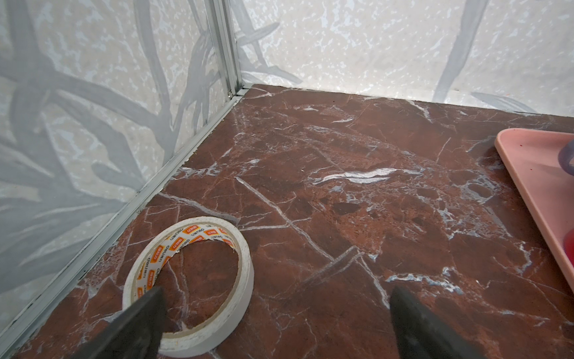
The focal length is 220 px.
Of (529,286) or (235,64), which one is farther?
(235,64)

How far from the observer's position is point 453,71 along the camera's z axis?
0.359 metres

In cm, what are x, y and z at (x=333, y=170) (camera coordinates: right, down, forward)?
(5.5, -1.0, 26.7)

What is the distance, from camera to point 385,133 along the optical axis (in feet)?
1.023

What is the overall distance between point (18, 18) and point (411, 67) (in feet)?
1.570

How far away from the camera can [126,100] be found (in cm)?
28.0

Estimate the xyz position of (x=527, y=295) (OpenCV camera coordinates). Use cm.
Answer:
(18.0, 8.0, 17.4)

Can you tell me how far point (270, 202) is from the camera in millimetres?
238

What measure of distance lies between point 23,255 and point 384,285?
33.9 centimetres

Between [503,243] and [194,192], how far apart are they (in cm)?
30.1

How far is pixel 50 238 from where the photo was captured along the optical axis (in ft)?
0.758

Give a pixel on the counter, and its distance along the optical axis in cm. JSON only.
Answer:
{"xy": [341, 182], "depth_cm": 25.5}

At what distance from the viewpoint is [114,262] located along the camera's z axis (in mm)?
197

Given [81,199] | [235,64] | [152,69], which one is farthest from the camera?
[235,64]

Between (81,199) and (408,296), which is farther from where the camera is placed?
(81,199)

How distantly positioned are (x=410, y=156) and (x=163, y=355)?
0.998 feet

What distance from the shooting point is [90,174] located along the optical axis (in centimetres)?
25.6

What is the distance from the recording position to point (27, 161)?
203 mm
